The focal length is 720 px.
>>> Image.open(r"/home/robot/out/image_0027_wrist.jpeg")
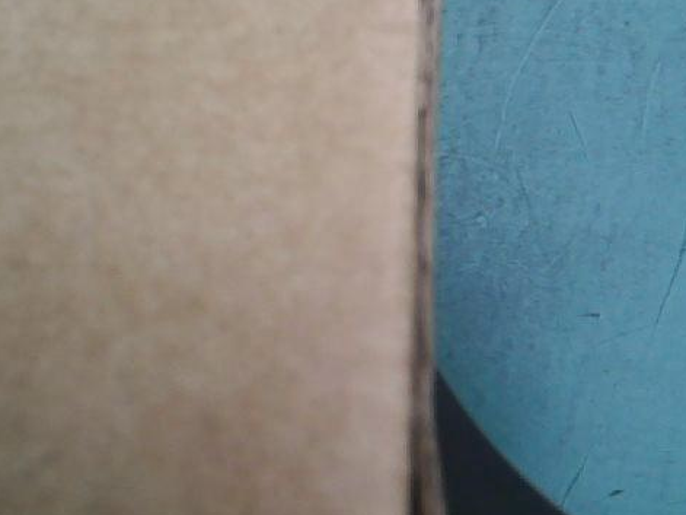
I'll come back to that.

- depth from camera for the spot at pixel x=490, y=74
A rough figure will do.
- About 252 millimeters from the camera.
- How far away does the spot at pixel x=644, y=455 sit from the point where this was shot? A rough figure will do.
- About 233 millimeters.
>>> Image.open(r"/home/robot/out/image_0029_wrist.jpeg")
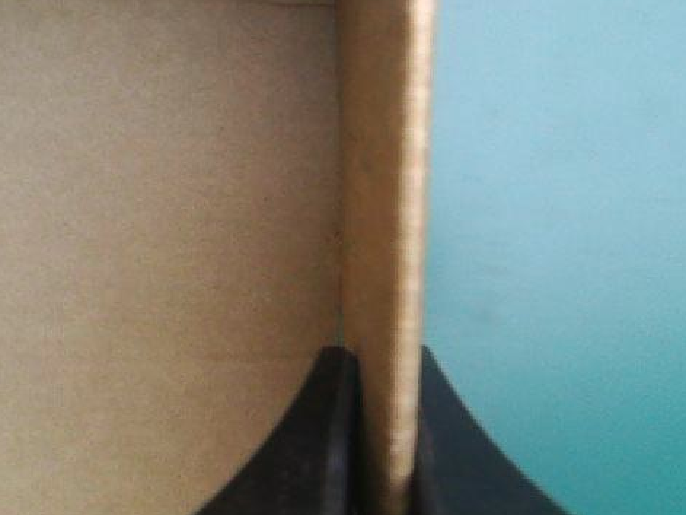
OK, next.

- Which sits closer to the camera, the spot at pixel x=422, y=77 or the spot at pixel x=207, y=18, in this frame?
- It looks like the spot at pixel x=422, y=77 is nearer.
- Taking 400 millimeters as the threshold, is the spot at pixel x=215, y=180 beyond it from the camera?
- No.
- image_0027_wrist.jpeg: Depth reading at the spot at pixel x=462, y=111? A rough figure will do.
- The camera is 251 millimeters from the spot at pixel x=462, y=111.
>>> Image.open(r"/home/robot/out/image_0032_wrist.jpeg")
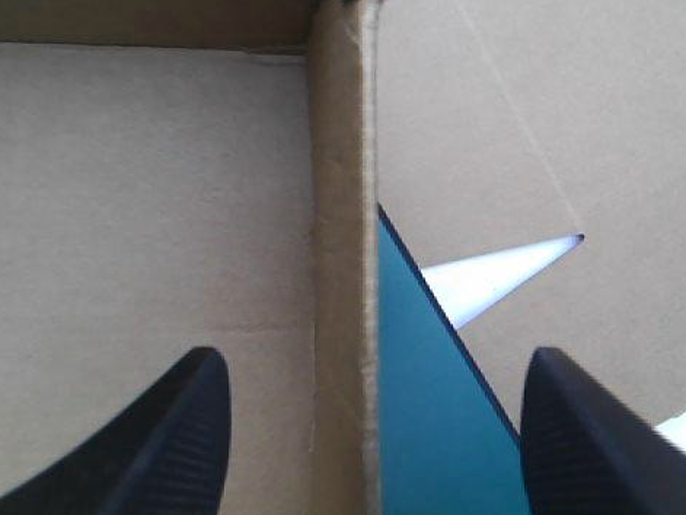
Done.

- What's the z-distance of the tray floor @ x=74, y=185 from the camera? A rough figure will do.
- Maybe 237 millimeters.
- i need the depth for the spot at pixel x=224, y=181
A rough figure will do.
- Maybe 241 millimeters.
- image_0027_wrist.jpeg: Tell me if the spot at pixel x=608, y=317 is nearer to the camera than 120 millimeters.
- No.
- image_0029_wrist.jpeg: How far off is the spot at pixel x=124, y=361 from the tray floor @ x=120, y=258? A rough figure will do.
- Roughly 27 millimeters in a straight line.
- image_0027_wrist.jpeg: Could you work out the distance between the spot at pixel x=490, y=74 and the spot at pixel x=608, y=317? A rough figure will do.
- The distance is about 93 millimeters.
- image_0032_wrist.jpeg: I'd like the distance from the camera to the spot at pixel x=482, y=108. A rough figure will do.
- Roughly 263 millimeters.
